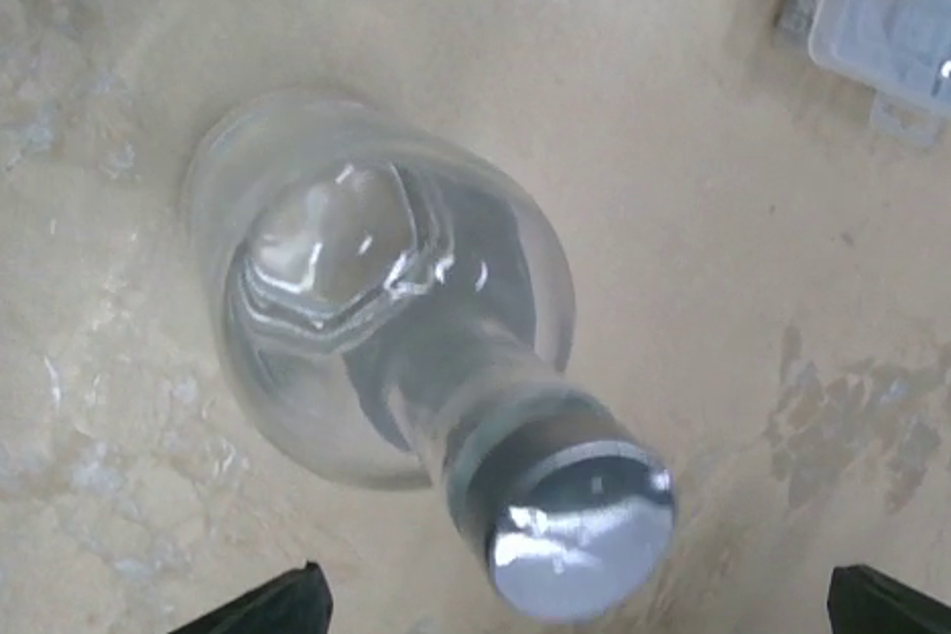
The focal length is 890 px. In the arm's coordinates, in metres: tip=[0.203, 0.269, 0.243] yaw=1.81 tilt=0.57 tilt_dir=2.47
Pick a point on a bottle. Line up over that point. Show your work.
Bottle: at (376, 244)
Going straight down, the gripper lands at: (579, 583)
Offset right in the image ≈ -0.007 m
Offset up in the image ≈ 0.039 m
Image right, in the arm's axes = (cos(yaw), sin(yaw)) = (cos(1.81), sin(1.81)) = (-0.237, 0.972)
Image up, in the arm's axes = (-sin(yaw), cos(yaw)) = (-0.972, -0.237)
Move = offset right * image right + offset up * image up = -0.007 * (-0.237, 0.972) + 0.039 * (-0.972, -0.237) = (-0.036, -0.016) m
Target = tip + move = (0.203, 0.269) + (-0.036, -0.016) = (0.167, 0.253) m
Length of the move = sqrt((-0.036)^2 + (-0.016)^2) = 0.039 m
Lined up already (within 0.02 m)? 0.039 >= 0.02, so no
